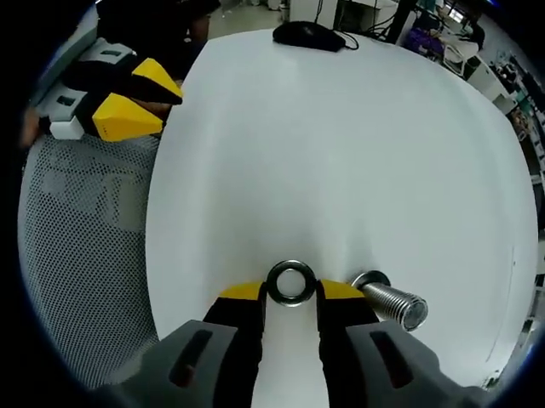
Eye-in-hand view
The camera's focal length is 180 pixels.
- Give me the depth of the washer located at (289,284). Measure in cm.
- 12.4 centimetres
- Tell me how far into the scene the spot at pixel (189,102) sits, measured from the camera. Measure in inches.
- 6.8 inches
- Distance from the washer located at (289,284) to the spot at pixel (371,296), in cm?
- 5.9 centimetres
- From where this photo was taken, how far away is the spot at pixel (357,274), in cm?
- 12.3 centimetres
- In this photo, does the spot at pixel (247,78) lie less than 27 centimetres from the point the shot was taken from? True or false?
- True
